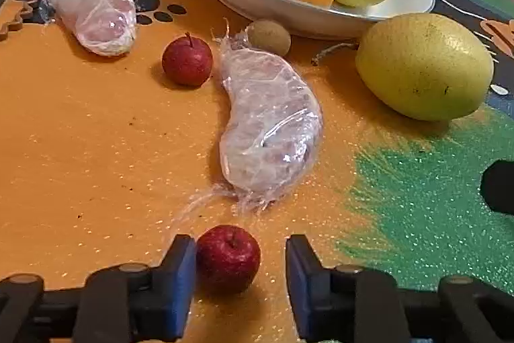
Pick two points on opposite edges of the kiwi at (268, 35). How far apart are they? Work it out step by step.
Actual span ≈ 2.7 cm
Opposite edges: (246, 28), (291, 43)
Span in the image = √((291 − 246)² + (43 − 28)²) = 47 px
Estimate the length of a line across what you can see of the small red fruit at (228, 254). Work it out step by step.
Actual span ≈ 2.6 cm
Opposite edges: (227, 224), (230, 295)
Span in the image = √((230 − 227)² + (295 − 224)²) = 71 px
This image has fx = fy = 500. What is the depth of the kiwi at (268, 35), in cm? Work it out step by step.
Distance = focal length × actual span ÷ span in the image = 500 × 2.7 ÷ 47 = 28.7 cm
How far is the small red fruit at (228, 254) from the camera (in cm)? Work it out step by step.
Distance = focal length × actual span ÷ span in the image = 500 × 2.6 ÷ 71 = 18.3 cm
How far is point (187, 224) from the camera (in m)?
0.199
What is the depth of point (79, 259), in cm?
17.5
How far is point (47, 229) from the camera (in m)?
0.181
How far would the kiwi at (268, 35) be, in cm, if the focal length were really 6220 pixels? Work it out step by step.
Distance = focal length × actual span ÷ span in the image = 6220 × 2.7 ÷ 47 = 357.3 cm
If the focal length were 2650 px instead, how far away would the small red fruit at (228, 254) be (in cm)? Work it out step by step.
Distance = focal length × actual span ÷ span in the image = 2650 × 2.6 ÷ 71 = 97.0 cm
